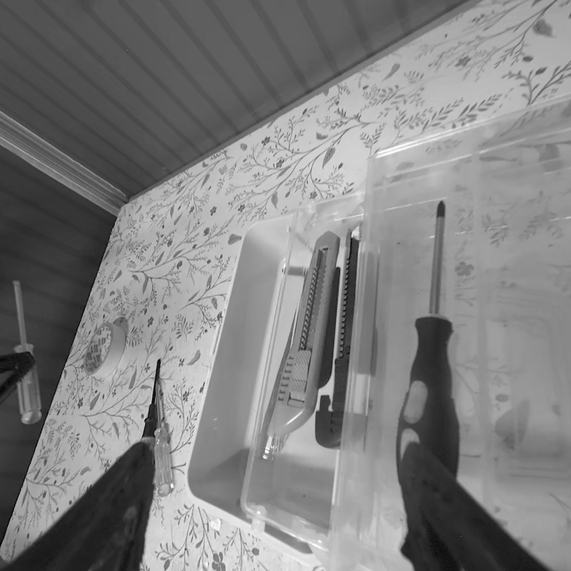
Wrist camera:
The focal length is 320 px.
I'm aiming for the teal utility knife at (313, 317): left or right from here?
right
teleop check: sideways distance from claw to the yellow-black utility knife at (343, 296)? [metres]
right 0.055
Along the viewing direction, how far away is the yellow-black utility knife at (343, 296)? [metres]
0.248
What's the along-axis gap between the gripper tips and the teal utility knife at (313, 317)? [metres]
0.160
